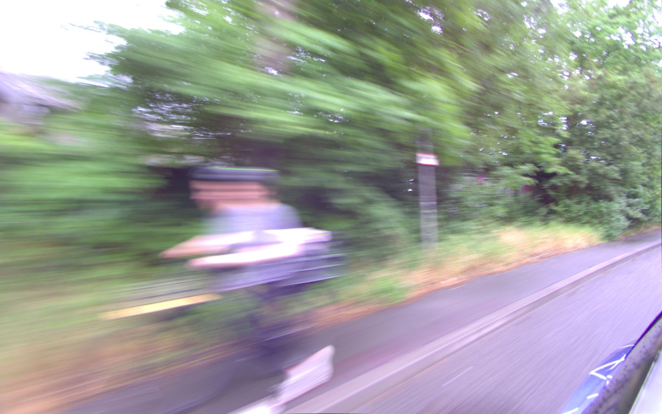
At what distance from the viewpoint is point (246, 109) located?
3345 millimetres

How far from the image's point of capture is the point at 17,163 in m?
4.78

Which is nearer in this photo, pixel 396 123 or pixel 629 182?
pixel 396 123

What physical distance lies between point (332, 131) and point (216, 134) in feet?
5.72

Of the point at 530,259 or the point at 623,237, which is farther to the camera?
the point at 623,237

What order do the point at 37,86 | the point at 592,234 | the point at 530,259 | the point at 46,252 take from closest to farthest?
the point at 46,252
the point at 37,86
the point at 530,259
the point at 592,234

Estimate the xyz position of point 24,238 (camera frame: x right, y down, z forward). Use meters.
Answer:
(-3.75, 0.42, 4.25)

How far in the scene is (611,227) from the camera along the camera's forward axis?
12545 mm

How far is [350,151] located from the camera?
4.90 m

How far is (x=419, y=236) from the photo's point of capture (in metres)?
7.97

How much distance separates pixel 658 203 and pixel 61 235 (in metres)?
20.1

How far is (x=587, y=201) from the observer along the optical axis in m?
13.1

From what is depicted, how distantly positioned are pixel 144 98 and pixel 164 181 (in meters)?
2.15

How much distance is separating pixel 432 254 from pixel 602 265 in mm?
4206

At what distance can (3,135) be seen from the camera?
7701 millimetres

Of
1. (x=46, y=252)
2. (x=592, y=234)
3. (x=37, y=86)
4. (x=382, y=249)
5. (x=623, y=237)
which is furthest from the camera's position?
(x=623, y=237)

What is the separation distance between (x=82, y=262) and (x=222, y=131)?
7.32 feet

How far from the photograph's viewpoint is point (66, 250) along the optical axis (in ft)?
13.3

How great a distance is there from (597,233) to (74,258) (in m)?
14.8

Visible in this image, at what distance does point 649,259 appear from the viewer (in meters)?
9.07

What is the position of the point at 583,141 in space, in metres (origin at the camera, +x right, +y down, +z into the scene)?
(10.90, -2.51, 14.50)

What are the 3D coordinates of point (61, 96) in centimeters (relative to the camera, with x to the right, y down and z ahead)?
(-337, -130, 435)

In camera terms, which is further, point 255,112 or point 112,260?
point 112,260
